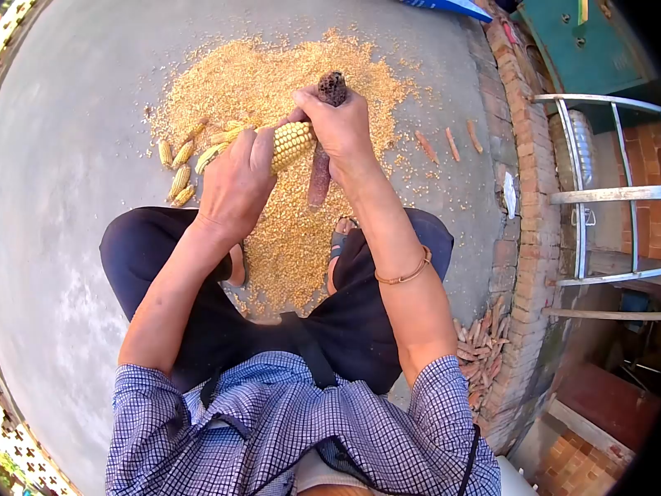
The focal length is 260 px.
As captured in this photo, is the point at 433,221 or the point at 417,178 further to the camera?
the point at 417,178

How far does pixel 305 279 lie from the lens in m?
0.792

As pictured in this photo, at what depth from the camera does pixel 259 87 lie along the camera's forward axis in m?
0.696

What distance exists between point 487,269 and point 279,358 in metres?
0.917

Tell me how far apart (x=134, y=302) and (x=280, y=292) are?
539 mm

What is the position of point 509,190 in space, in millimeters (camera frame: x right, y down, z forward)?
(786, -243, 889)

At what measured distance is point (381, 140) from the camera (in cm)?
78.4

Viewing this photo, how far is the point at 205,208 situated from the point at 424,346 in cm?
29.8

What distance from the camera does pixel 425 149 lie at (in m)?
0.808

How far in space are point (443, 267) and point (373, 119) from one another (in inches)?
24.89

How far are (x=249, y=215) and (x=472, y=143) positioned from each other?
953 mm

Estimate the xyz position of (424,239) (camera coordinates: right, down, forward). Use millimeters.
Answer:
(128, -11, 329)

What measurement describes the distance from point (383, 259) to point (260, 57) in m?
0.850

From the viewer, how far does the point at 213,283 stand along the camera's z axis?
419mm

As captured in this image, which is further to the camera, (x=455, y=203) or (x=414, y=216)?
(x=455, y=203)

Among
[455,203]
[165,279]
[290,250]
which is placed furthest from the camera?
[455,203]

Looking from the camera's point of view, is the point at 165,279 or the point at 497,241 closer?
the point at 165,279

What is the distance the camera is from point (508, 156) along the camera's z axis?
87.8 cm

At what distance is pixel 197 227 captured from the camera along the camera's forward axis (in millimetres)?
254

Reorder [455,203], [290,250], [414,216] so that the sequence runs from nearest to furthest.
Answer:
[414,216] → [290,250] → [455,203]

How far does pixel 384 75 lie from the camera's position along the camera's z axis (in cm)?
76.5

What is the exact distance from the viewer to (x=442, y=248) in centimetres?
33.3

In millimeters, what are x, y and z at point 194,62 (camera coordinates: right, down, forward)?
(-482, -687, 647)
